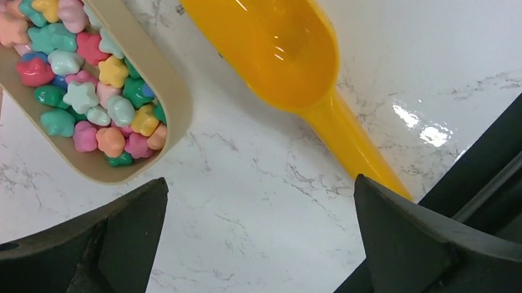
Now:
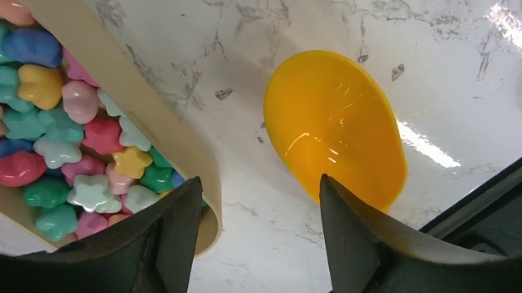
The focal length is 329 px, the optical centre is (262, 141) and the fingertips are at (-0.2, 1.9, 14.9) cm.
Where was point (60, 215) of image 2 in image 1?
[58, 114]
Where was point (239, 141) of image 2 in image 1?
[203, 57]
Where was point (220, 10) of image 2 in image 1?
out of view
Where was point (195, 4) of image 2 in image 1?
out of view
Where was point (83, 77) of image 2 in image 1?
out of view
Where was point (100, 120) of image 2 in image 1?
[88, 33]
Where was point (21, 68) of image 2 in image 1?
out of view
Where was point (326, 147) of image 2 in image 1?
[272, 46]
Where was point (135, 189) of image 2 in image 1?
[118, 100]
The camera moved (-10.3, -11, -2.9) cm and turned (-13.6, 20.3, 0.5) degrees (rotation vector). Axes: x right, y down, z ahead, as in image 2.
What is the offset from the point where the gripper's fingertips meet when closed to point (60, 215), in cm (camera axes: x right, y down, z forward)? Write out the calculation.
Same point in image 1: (58, 114)
Lens distortion: small
With the camera's turn undone = (58, 114) rotated by (13.6, -20.3, -0.5) degrees = (-186, 7)
Disparity in x = -186 - 60 = -246 px
Pixels from centre = -186 - 262 = -448 px
Depth = (focal length * move right - pixels from centre * move ahead) / disparity = (329 * (-10.3) - (-448) * (-2.9)) / (-246) = (-3388.7 - 1299.2) / (-246) = -4687.9 / (-246) = 19.1 cm
Right of the camera ≈ -11.9 cm
Down from the camera ≈ 4.4 cm
Offset = (right, down, depth) - fingertips = (-11.9, 4.4, 19.1) - (-0.2, 1.9, 14.9) = (-11.7, 2.5, 4.2) cm
Between the fingers? no
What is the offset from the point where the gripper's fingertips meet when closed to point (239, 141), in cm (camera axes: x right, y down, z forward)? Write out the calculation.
Same point in image 1: (203, 57)
Lens distortion: small
With the camera's turn undone = (203, 57) rotated by (13.6, -20.3, -0.5) degrees = (52, -54)
Disparity in y = -54 - 141 = -195 px
Pixels from centre = -54 - 141 = -195 px
Depth = (focal length * move down - pixels from centre * move ahead) / disparity = (329 * (-11) - (-195) * (-2.9)) / (-195) = (-3619 - 565.5) / (-195) = -4184.5 / (-195) = 21.5 cm
Right of the camera = (x - centre x) * depth / focal length = (239 - 262) * 21.5 / 329 = -1.5 cm
Down from the camera = (y - centre y) * depth / focal length = (141 - 141) * 21.5 / 329 = 0.0 cm
Offset = (right, down, depth) - fingertips = (-1.5, 0.0, 21.5) - (-0.2, 1.9, 14.9) = (-1.3, -1.9, 6.6) cm
Between the fingers? no
